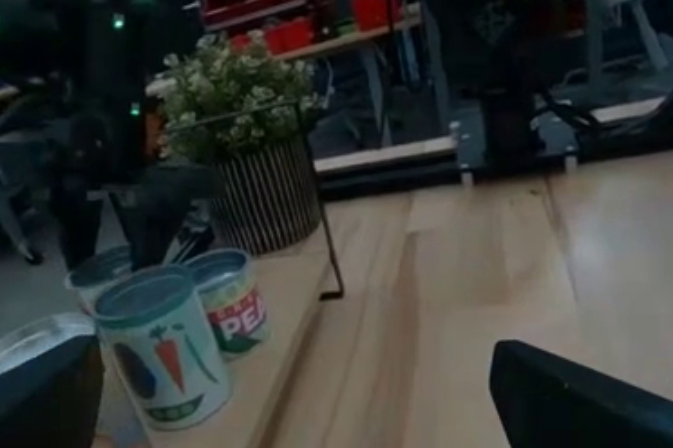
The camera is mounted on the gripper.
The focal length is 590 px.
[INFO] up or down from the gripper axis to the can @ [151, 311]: down
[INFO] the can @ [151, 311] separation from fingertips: 8.8 in
